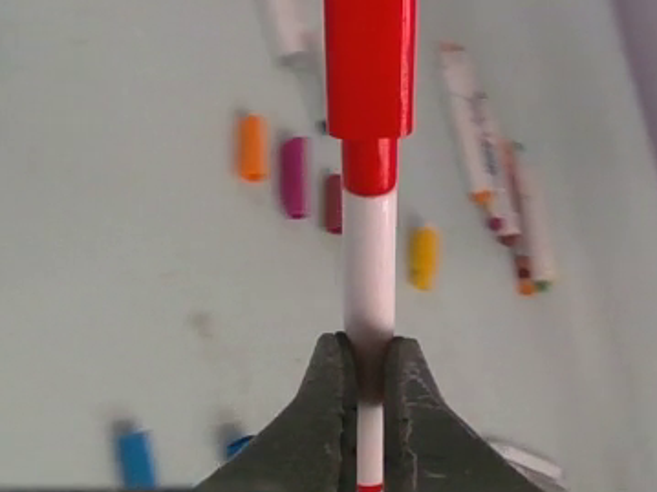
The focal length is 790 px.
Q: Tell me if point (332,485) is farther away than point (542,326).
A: Nope
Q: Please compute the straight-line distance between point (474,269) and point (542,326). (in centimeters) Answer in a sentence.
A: They're about 8.2 centimeters apart.
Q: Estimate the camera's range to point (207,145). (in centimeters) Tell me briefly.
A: Around 36.5 centimeters.
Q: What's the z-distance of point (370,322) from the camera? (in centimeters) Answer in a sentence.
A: Its depth is about 13.2 centimeters.
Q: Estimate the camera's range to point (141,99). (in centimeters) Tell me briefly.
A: 34.5 centimeters, roughly.
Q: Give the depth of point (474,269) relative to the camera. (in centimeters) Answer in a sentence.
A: The camera is 49.6 centimeters from point (474,269).
